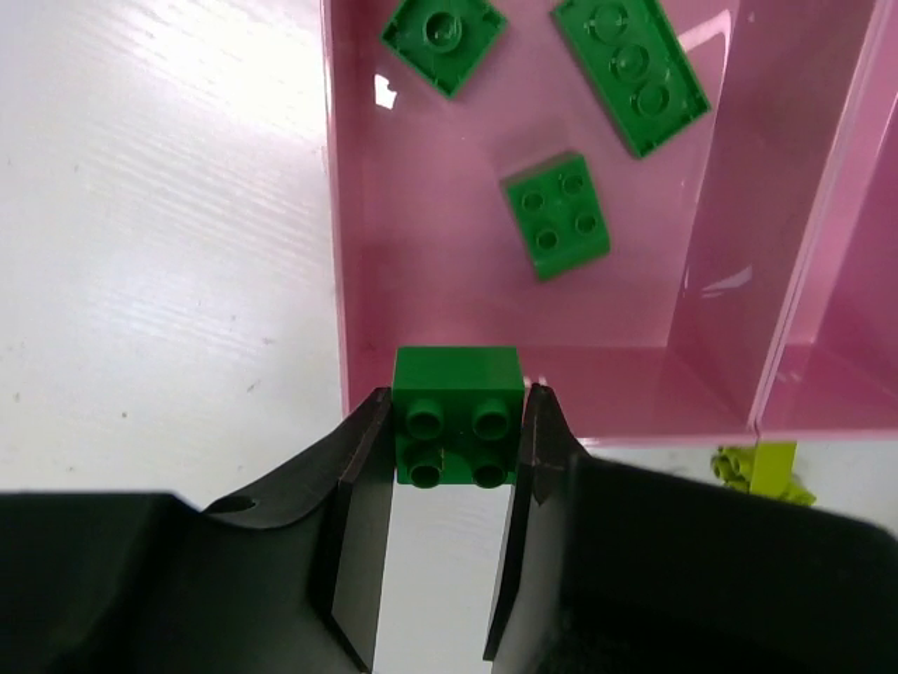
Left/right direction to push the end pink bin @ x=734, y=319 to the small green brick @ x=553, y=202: left.
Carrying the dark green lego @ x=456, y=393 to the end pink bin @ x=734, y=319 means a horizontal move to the right in the frame.
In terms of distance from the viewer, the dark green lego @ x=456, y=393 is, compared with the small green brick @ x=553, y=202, closer.
